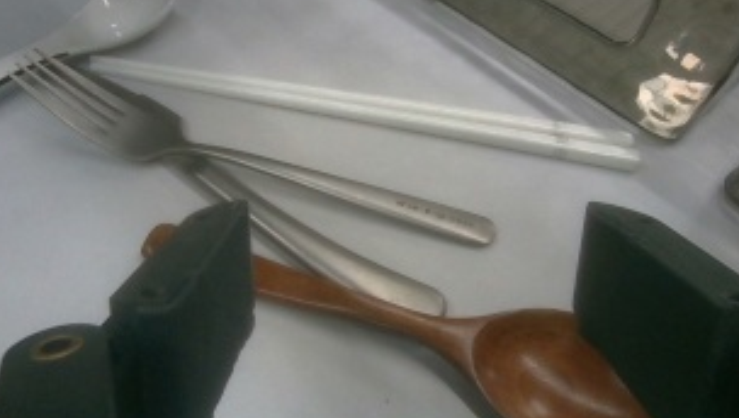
Operator: distance camera the wooden spoon @ (533, 375)
A rough figure will do.
Robot: Around 16 cm
Operator: distance camera the surface at (664, 326)
A rough figure will do.
Robot: Around 8 cm
Operator: distance camera the surface at (266, 295)
A rough figure will do.
Robot: Around 18 cm
Operator: distance camera the surface at (351, 83)
A rough figure will do.
Robot: Around 24 cm
Operator: distance camera the surface at (290, 404)
A rough figure will do.
Robot: Around 16 cm
